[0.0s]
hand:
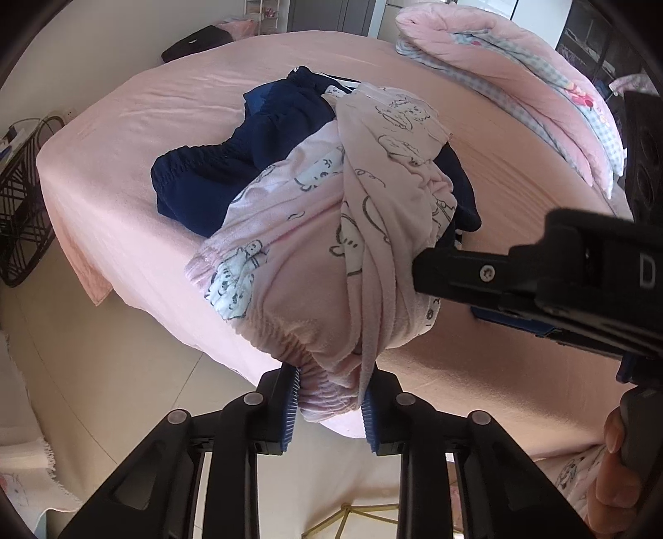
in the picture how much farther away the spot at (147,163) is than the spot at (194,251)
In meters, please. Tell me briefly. About 0.024 meters.
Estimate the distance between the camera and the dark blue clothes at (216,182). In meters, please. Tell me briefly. That's 0.128 meters.
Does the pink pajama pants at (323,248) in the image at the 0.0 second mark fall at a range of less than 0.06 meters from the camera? No
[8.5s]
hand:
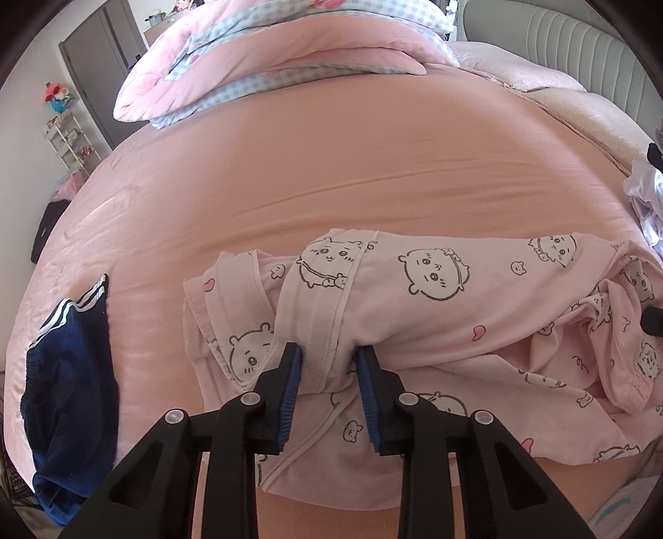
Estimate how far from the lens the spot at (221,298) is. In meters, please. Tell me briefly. It's 0.135 meters away.
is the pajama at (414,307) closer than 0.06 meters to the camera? No
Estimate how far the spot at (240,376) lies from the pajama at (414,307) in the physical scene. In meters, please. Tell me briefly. Best guess: 0.094 meters.
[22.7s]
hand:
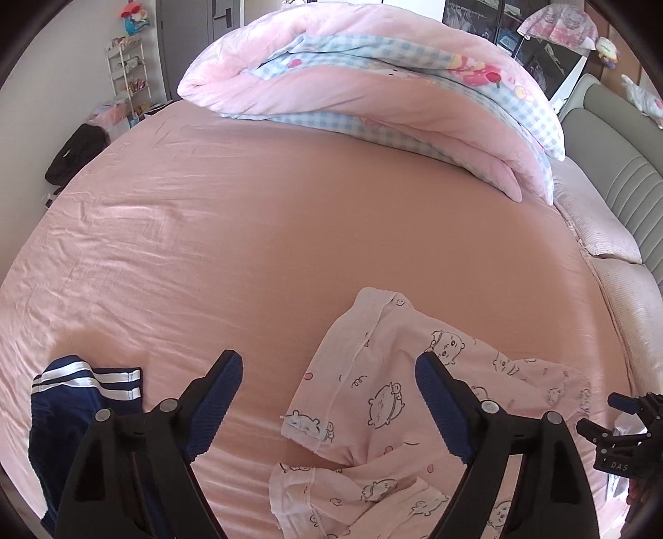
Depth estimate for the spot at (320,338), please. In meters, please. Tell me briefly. Roughly 0.263 meters.
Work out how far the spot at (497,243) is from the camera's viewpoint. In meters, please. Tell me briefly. About 0.376 meters.
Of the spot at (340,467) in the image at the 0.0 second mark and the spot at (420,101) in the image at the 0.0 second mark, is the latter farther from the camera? No
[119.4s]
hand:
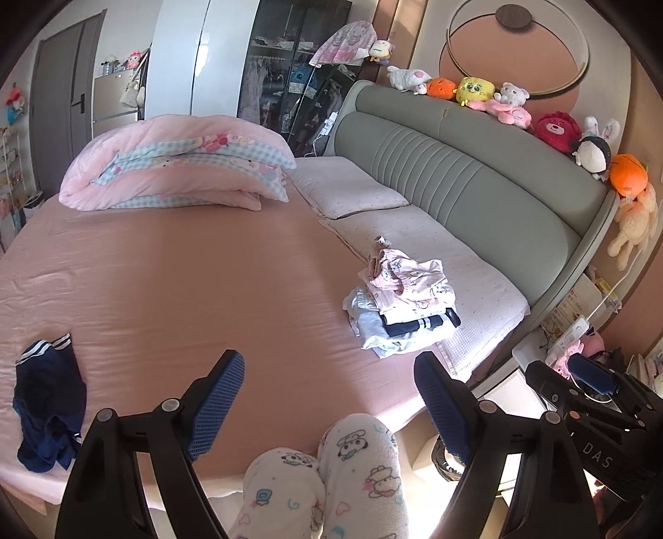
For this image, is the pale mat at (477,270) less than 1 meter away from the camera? Yes
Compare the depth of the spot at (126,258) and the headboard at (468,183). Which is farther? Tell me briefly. The headboard at (468,183), I'd say.
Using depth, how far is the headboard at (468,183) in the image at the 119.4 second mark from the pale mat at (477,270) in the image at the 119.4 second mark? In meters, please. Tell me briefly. 0.347 meters
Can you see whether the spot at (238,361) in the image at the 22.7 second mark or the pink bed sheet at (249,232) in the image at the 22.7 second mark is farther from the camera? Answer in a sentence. The pink bed sheet at (249,232) in the image at the 22.7 second mark is the farther one.
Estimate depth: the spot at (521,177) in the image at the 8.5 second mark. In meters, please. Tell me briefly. It's about 0.201 meters away.
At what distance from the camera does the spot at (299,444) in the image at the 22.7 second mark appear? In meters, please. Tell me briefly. It's about 0.199 meters away.
